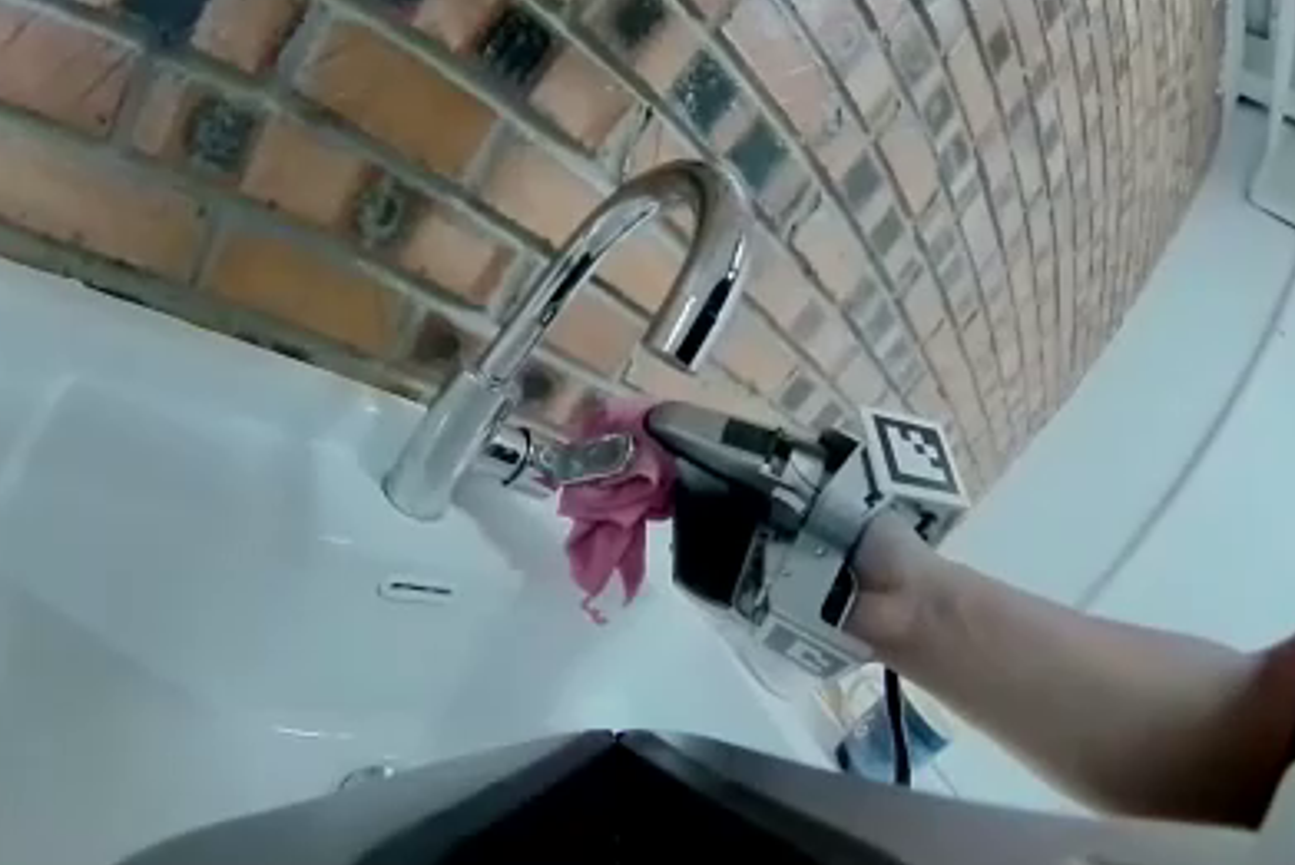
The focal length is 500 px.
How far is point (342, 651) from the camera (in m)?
0.286
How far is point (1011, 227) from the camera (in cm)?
50.3
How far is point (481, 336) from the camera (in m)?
0.344
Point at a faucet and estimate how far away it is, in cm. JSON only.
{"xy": [462, 432], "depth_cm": 29.7}
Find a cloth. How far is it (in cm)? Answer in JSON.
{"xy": [607, 545], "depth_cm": 31.1}
